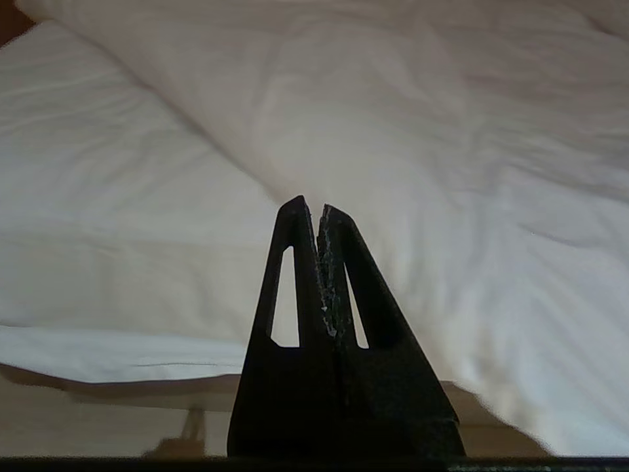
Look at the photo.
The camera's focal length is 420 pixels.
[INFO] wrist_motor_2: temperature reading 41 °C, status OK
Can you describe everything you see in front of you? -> Pale, creased bedding fills most of the view, with a thicker cover folded back diagonally over a flatter white layer. My black, tapered gripper fingers point up from the bottom centre, close together and holding nothing obvious. A strip of beige surface with shadows on it shows below the bedding's edge.
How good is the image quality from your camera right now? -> It is dim and rather soft, with blurry detail in the fabric.
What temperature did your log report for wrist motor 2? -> 41 °C
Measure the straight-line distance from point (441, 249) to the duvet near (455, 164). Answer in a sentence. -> In the real scene, point (441, 249) and the duvet near (455, 164) are separated by 12.6 cm, point to point.
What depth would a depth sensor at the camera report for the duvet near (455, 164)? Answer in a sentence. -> The distance from the camera to the duvet near (455, 164) comes out to 48.7 cm.
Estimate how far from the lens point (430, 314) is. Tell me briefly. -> The camera sees point (430, 314) at a depth of 40.7 cm.
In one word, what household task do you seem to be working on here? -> Bedmaking
